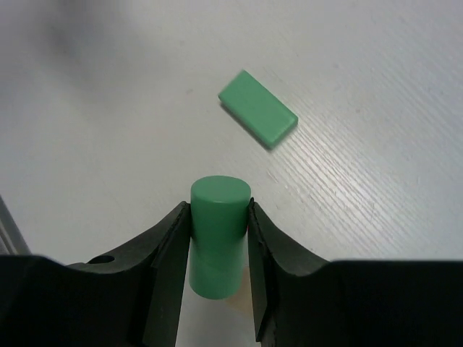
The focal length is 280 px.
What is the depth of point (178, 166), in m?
0.237
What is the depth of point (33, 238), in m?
0.255
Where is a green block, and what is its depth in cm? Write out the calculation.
Pixel: (256, 108)
Opposite edges: (231, 82), (285, 135)
Size in the image = sqrt((285 - 231)**2 + (135 - 82)**2) = 76 px
True size ~ 6.1 cm
Distance = focal length * true size / size in the image = 280 * 6.1 / 76 = 22.5 cm
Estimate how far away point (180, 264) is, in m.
0.116
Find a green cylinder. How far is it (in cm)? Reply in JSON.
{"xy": [221, 198], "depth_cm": 12.8}
